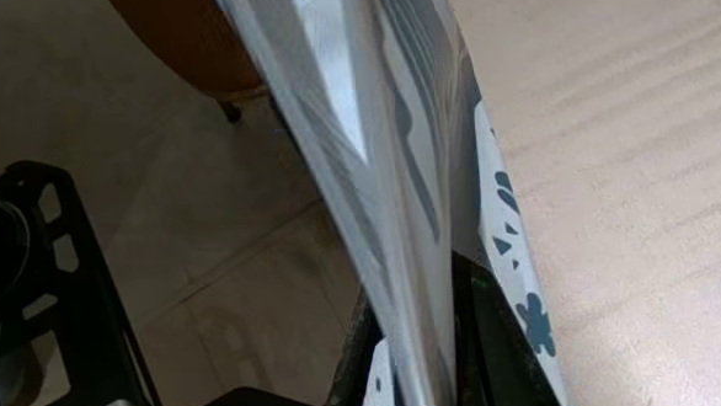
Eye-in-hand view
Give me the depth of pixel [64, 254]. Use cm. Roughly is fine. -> approx. 60 centimetres
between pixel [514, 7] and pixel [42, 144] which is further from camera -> pixel [42, 144]
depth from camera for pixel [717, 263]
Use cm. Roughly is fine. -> approx. 26 centimetres
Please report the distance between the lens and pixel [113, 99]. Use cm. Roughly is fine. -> approx. 150 centimetres
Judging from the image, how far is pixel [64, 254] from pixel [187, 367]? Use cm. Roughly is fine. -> approx. 65 centimetres
